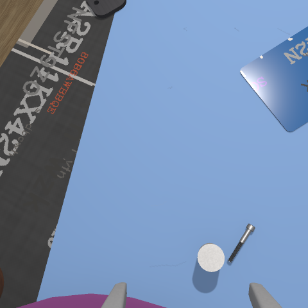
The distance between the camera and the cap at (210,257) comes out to 7 in.
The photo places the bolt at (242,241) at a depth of 7 in.
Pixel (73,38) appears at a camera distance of 9 in.
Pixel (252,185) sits 8 in from the camera.
